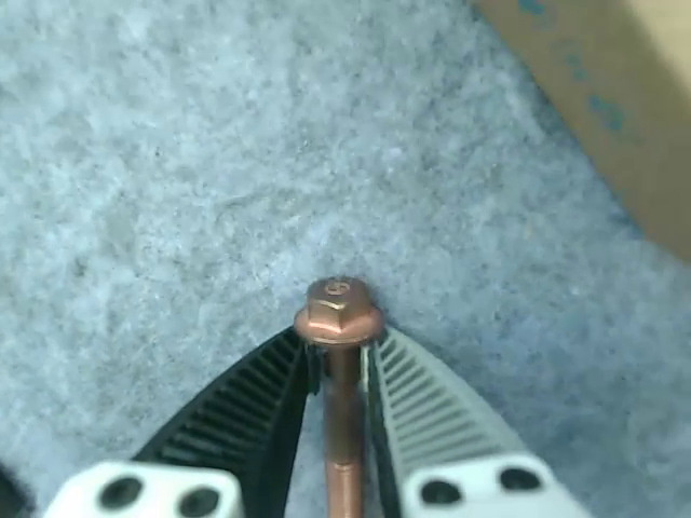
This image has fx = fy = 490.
Query: What is the depth value of the spot at pixel (556, 453)? Use centimeters. Digits only.
Result: 12.0
Query: Tell me how far into the scene the spot at pixel (189, 220) sits, measured from the camera. Use centimeters. Digits only.
Result: 10.8
Query: Pick the farther one: the spot at pixel (442, 436) or the spot at pixel (112, 219).
Result: spot at pixel (112, 219)
Query: need distance the spot at pixel (358, 27) to the spot at pixel (112, 219)
Use centimeters. Digits only.
Result: 6.7
Query: What depth does the camera see the spot at pixel (358, 27) at? Use centimeters. Digits only.
Result: 9.4
Query: Between the spot at pixel (511, 295) and the spot at pixel (556, 453), how far is it? Use centimeters. Digits only.
Result: 4.4
